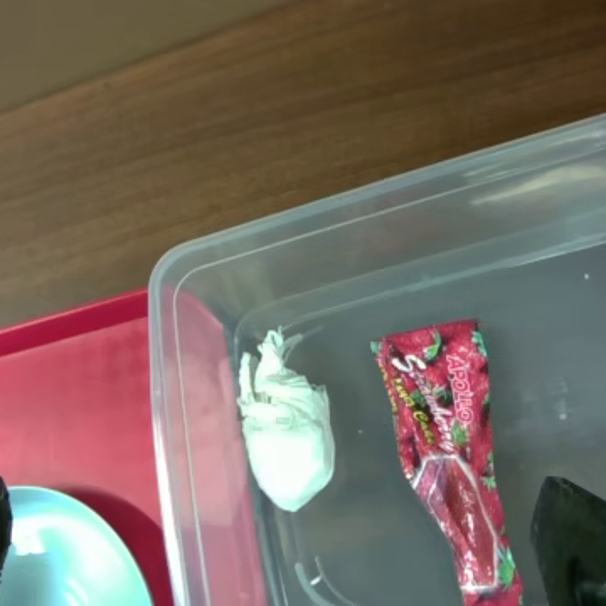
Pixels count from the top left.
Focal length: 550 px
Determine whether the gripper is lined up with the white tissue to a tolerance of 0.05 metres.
no

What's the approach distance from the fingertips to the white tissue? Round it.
I'd say 0.16 metres.

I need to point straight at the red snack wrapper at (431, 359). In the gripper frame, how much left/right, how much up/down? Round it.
It's 0.08 metres right and 0.07 metres down in the gripper's frame.

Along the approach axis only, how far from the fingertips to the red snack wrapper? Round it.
Around 0.17 metres forward.

